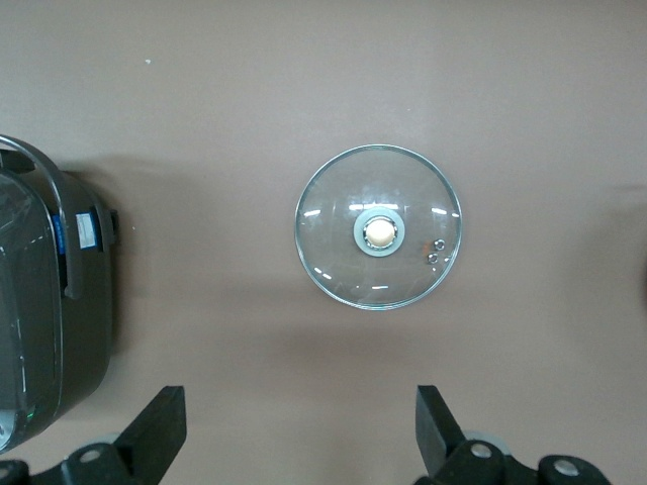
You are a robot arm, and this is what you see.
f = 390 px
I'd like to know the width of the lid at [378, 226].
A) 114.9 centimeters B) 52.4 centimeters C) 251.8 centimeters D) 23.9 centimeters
D)
